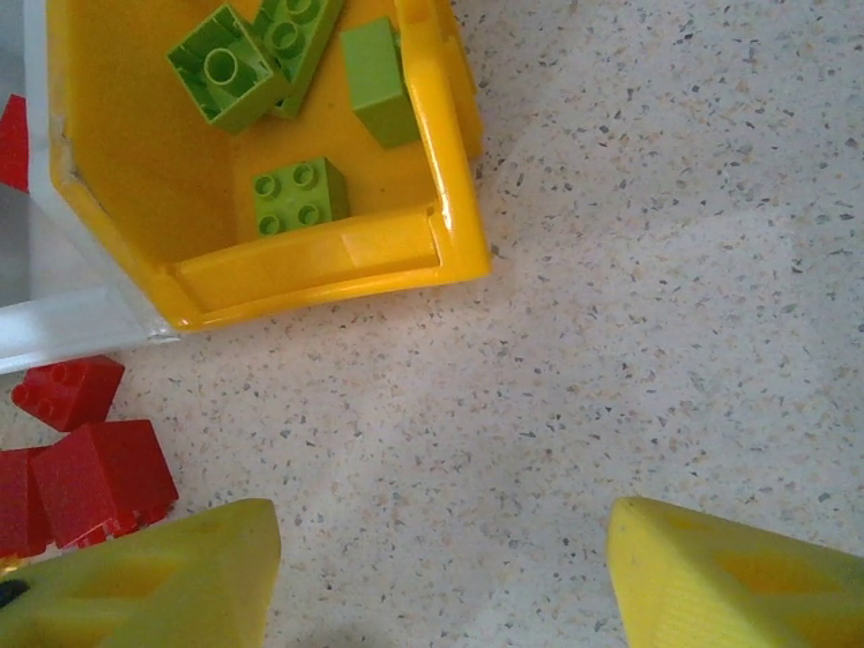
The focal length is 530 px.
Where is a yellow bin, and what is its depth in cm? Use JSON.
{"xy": [157, 181], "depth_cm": 18.5}
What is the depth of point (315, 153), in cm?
22.1
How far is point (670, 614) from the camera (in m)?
0.070
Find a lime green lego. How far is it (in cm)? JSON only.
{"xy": [370, 46], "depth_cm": 18.3}
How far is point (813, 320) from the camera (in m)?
0.167
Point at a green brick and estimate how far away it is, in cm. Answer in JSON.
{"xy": [232, 80], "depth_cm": 19.6}
